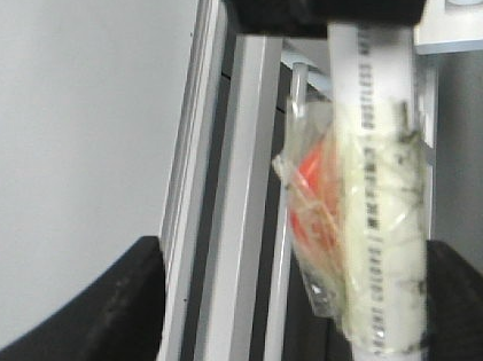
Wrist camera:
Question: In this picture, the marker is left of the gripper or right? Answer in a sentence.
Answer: That's right.

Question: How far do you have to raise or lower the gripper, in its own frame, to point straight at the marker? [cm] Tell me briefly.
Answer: Looks like 1.7 cm up.

